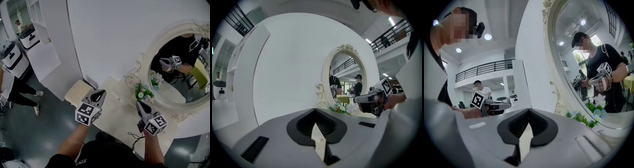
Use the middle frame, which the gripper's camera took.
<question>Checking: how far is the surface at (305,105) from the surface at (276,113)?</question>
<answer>Best guess: 31.0 cm.</answer>
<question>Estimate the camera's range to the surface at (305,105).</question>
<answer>The surface at (305,105) sits about 37.1 cm away.</answer>
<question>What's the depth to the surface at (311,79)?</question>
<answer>Maybe 38.4 cm.</answer>
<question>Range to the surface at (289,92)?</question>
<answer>That's 37.2 cm.</answer>
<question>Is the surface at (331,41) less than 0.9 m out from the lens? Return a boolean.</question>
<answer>true</answer>
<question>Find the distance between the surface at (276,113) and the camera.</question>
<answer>Looks like 35.2 cm.</answer>
